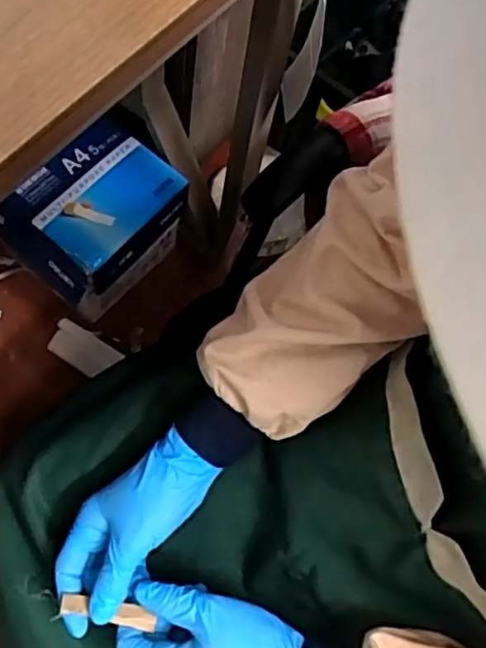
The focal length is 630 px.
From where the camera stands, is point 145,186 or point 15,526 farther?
point 145,186

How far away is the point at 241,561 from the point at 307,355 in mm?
183

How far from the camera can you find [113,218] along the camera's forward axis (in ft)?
2.912

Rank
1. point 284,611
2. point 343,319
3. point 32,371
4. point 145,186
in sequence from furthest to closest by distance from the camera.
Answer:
point 32,371
point 145,186
point 284,611
point 343,319

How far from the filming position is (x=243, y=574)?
1.692ft

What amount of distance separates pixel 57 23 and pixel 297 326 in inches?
10.24

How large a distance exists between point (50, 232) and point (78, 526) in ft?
1.604

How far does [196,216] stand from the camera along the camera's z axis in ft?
3.465

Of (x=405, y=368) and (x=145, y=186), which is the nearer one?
(x=405, y=368)

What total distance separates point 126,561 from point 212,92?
73.2 cm

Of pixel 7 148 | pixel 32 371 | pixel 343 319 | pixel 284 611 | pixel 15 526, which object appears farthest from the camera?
pixel 32 371

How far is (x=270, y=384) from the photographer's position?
0.436m

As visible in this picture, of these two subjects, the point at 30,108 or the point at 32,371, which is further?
the point at 32,371

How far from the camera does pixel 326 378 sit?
1.454ft

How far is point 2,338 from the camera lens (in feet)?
3.411

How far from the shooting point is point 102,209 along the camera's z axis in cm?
88.6

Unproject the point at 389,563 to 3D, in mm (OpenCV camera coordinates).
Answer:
(89, 147, 423)

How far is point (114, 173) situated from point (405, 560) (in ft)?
2.249

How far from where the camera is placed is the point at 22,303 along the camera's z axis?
1.056 meters

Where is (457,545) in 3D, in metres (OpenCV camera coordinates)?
(0.119, 0.123, 0.387)

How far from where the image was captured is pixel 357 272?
0.418m

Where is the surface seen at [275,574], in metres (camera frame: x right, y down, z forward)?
(0.022, 0.181, 0.491)

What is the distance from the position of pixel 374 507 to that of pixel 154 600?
171 mm
